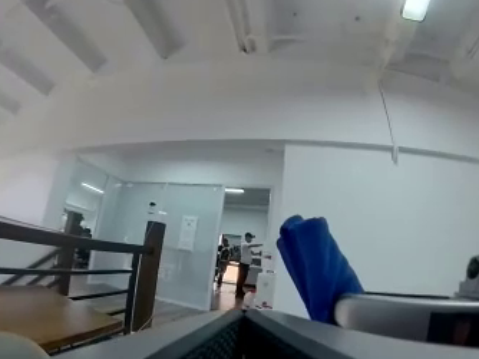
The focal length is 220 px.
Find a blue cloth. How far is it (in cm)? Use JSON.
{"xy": [316, 264], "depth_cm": 12.6}
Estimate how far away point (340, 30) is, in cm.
180.4
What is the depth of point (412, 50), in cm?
170.8
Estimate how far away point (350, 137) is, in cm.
177.6
